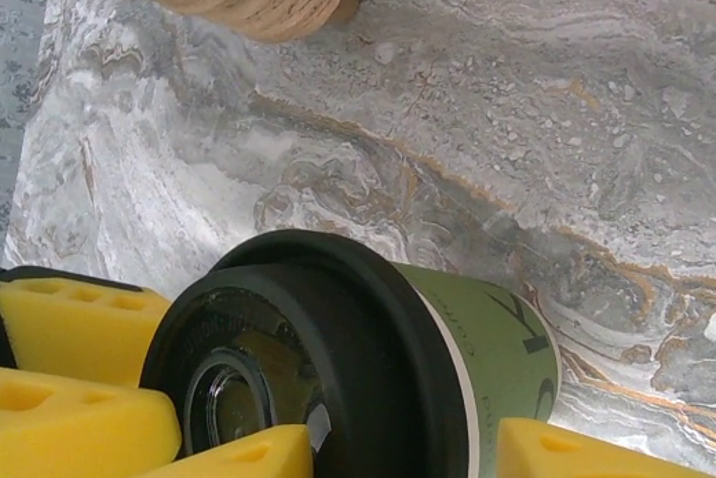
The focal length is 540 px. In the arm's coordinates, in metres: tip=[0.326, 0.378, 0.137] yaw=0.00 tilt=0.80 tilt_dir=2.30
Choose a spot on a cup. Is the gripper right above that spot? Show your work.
Cup: pixel (401, 362)
Spot straight below the gripper: (404, 446)
Gap right in the image ~ -0.002 m
Gap up in the image ~ 0.014 m
Image right, in the arm's axes = (cos(yaw), sin(yaw)) = (cos(0.00), sin(0.00)) = (1.000, 0.000)
Image up, in the arm's axes = (-sin(yaw), cos(yaw)) = (0.000, 1.000)
Move = gap right * image right + gap up * image up = -0.002 * (1.000, 0.000) + 0.014 * (0.000, 1.000) = (-0.002, 0.014) m
Goal = tip + move = (0.326, 0.378) + (-0.002, 0.014) = (0.324, 0.392) m
Length of the move = sqrt((-0.002)**2 + 0.014**2) = 0.014 m
Lined up (within 0.02 m)? 0.014 < 0.02, so yes
